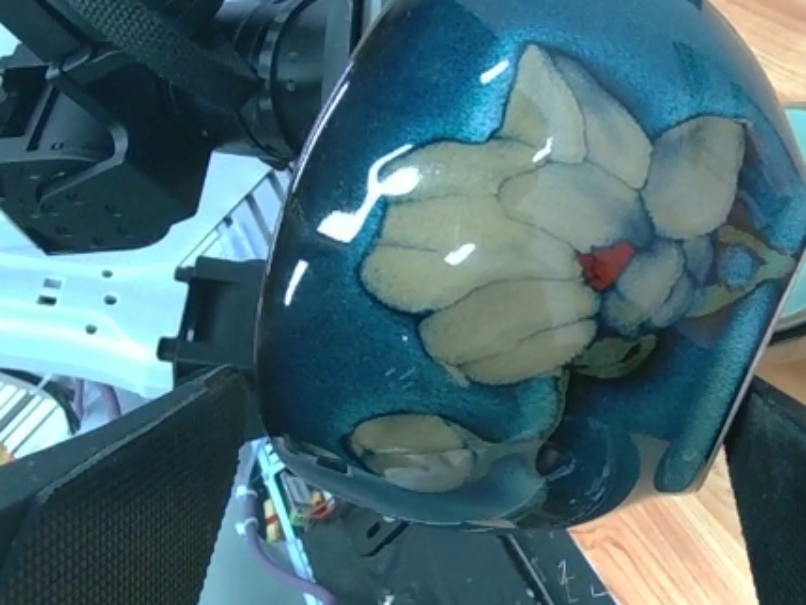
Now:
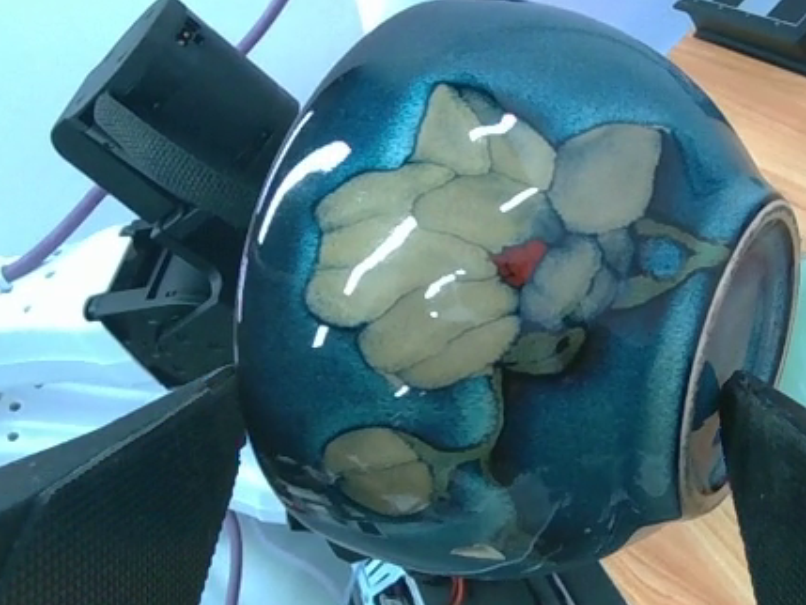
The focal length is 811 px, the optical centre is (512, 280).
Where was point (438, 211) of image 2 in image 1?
moved
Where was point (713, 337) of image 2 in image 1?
moved
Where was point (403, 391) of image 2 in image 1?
moved
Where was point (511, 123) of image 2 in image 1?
moved
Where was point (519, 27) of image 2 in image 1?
moved
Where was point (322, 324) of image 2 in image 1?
moved
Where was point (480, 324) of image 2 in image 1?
moved
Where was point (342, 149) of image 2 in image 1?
moved
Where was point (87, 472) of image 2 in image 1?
on the gripper
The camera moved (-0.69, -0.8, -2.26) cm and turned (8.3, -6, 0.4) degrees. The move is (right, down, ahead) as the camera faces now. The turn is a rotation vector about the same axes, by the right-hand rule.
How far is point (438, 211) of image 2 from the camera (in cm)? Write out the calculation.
Same point in image 1: it moved, so can't triangulate
Depth ≈ 12.0 cm
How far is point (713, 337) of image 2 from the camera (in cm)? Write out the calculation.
Same point in image 1: it moved, so can't triangulate
Depth ≈ 12.7 cm
